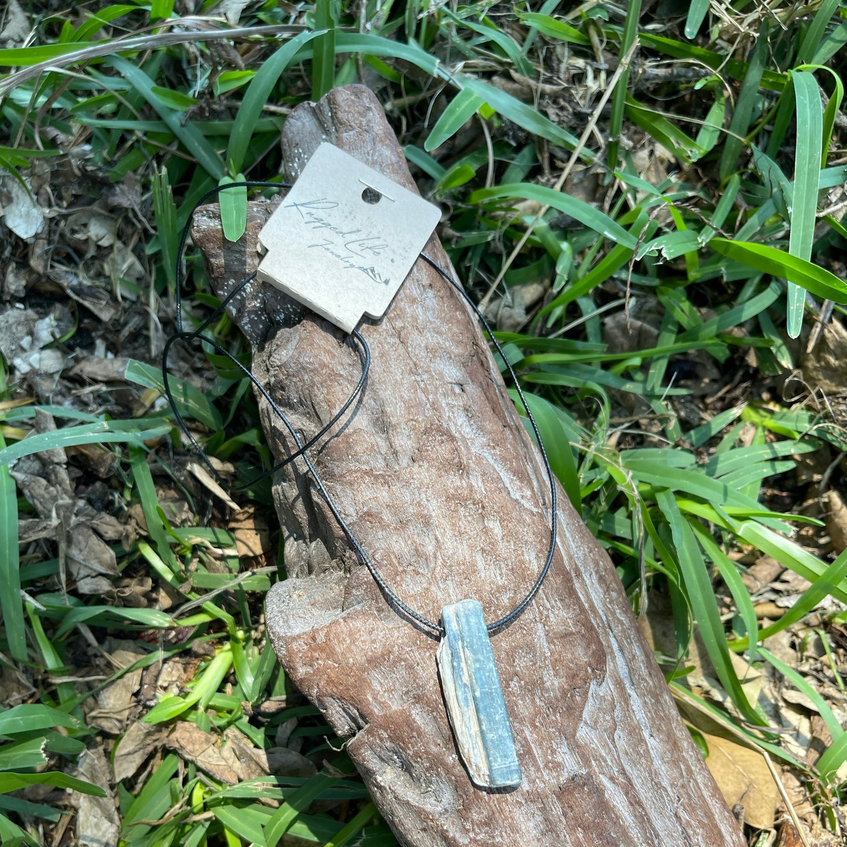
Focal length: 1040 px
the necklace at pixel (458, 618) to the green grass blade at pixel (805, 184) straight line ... 207 mm
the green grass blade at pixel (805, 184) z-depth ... 387 mm
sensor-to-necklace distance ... 330 mm
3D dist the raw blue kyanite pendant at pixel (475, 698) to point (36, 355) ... 236 mm
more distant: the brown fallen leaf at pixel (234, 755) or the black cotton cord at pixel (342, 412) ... the brown fallen leaf
